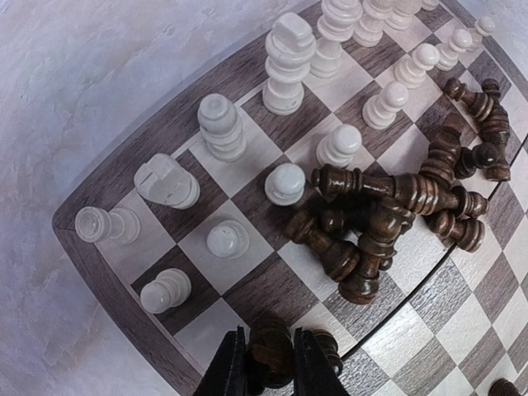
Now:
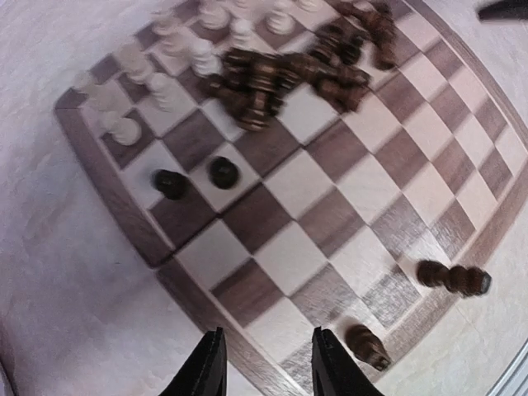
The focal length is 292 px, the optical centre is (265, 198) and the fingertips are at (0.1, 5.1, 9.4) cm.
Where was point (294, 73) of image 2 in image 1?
[410, 211]
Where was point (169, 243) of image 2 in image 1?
out of view
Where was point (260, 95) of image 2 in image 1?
[376, 262]
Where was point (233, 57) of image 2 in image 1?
[330, 181]
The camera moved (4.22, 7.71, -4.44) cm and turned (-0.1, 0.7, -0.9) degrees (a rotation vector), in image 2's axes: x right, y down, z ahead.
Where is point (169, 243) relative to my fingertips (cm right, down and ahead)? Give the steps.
In image 1: out of view, so can't triangulate
Estimated depth ≈ 15.7 cm
Right of the camera ≈ -5.4 cm
Down from the camera ≈ 2.5 cm
Offset = (right, down, depth) - fingertips = (-5.4, 2.5, 15.7) - (0.1, 5.1, 9.4) = (-5.5, -2.6, 6.3) cm
Between the fingers? no
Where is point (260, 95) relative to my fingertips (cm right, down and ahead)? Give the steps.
In image 1: (376, 262)
Lens distortion: small
Corrected for the turn = (376, 262) rotated by (0.1, -0.7, 0.9) degrees = (371, 263)
Shift in y = 263 - 95 = 168 px
Pixels from centre = 263 - 198 = 65 px
Depth = (focal length * move down - pixels from centre * move ahead) / shift = (292 * 7.71 - 65 * (-4.44)) / 168 = (2251.32 - (-288.6)) / 168 = 2539.92 / 168 = 15.1 cm
Right of the camera ≈ -0.3 cm
Down from the camera ≈ -5.6 cm
Offset = (right, down, depth) - fingertips = (-0.3, -5.6, 15.1) - (0.1, 5.1, 9.4) = (-0.4, -10.7, 5.7) cm
Between the fingers? no
